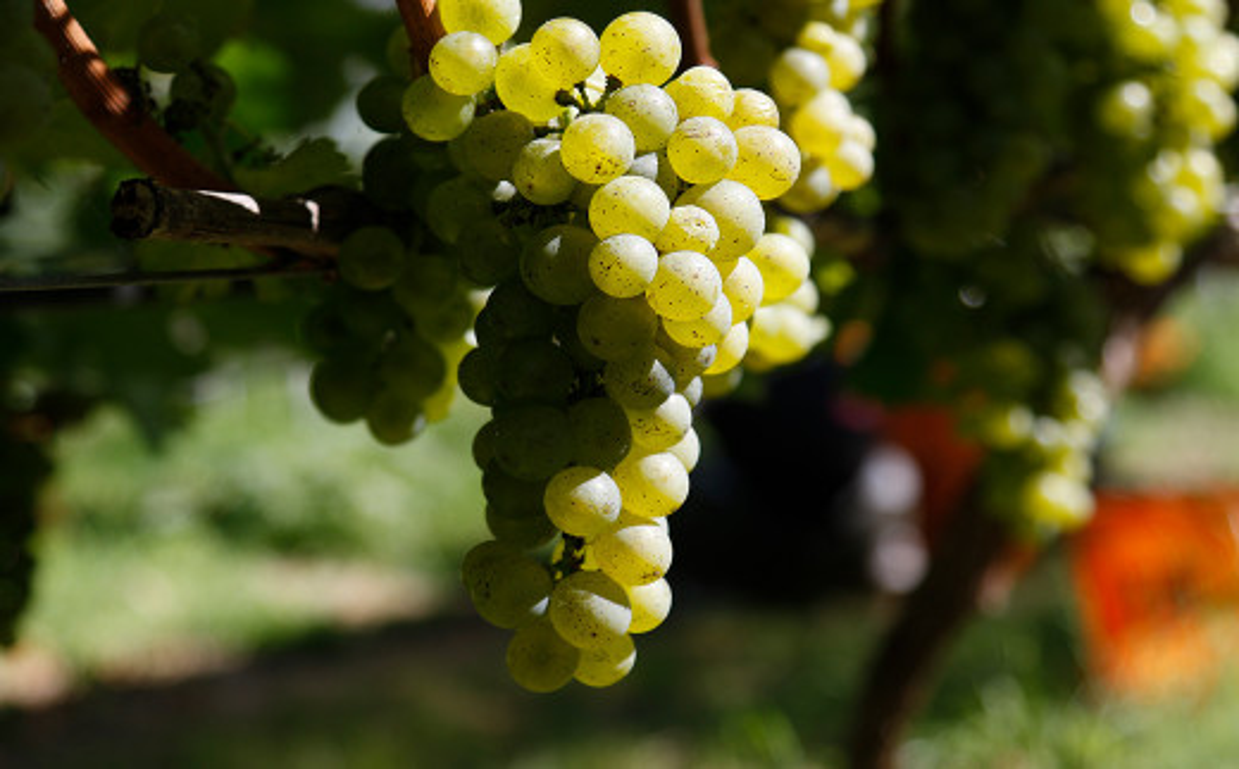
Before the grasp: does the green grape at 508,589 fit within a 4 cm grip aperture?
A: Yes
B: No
A
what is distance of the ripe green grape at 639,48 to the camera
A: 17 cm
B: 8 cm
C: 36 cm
C
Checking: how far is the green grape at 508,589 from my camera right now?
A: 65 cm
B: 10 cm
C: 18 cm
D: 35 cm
D
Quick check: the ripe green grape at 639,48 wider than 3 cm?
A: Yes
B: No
B
